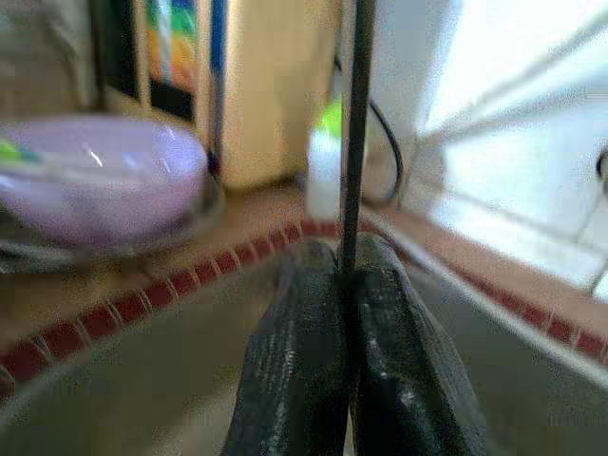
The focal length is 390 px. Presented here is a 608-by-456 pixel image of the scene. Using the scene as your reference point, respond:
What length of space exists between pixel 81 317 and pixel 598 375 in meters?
0.339

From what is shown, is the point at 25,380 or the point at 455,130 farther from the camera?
the point at 455,130

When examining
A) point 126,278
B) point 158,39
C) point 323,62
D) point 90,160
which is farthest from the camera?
point 323,62

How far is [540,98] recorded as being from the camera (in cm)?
31.7

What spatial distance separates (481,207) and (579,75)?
133mm

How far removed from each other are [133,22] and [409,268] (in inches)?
13.51

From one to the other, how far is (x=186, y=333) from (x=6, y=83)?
0.273m

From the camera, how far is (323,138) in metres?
0.333

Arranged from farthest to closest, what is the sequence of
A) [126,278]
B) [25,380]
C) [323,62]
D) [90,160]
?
[323,62]
[90,160]
[126,278]
[25,380]

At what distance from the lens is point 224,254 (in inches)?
11.90

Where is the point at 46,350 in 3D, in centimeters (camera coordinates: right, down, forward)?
(-13.9, 6.8, 20.4)

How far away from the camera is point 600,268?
0.325 metres

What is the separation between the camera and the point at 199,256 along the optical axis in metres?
0.290

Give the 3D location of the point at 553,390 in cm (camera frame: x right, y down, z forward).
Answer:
(18.5, 12.4, 28.0)

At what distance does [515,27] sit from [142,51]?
33.2 cm

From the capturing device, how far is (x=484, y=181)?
0.364 meters

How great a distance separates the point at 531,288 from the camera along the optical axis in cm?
33.1

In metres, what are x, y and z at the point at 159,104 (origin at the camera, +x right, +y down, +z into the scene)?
(-0.139, -0.115, 0.367)

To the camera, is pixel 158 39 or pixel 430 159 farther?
pixel 430 159

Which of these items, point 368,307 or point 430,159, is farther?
point 430,159

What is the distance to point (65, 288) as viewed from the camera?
235mm

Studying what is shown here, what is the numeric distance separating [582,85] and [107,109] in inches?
18.19

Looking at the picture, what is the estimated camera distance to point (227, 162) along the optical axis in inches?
13.48
